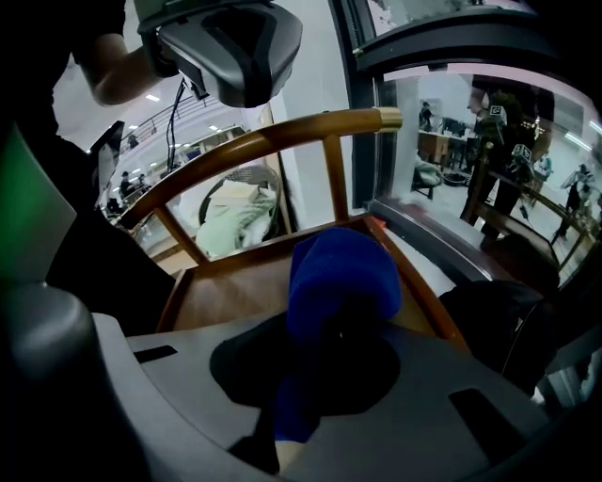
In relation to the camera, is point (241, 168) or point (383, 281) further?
point (241, 168)

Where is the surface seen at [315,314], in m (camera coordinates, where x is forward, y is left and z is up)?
(0.081, -0.005, -0.046)

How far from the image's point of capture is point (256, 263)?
18.1 centimetres

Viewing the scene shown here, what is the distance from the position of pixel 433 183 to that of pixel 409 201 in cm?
44.2

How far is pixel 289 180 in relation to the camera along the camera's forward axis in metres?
0.752

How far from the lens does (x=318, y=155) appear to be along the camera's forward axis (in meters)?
0.501

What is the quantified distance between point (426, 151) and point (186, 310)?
3.795 meters

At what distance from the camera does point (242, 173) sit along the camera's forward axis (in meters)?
0.770

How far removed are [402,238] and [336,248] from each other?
559mm

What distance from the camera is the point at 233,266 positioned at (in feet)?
0.602

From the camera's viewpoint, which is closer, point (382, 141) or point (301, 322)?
point (301, 322)

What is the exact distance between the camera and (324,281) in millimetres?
78

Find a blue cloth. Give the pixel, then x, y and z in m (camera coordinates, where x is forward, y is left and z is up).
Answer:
[340, 274], at (0.078, -0.019, -0.019)

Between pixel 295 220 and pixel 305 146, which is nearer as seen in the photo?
pixel 305 146

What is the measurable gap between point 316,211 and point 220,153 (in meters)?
0.552

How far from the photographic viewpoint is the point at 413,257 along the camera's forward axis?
0.441m

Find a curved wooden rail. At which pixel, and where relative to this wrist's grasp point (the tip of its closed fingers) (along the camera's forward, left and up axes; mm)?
[274, 136], offset (8, 24, 150)

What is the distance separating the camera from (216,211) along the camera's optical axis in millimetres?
658

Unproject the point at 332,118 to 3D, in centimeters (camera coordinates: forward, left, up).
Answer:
(11.1, -2.5, 11.8)
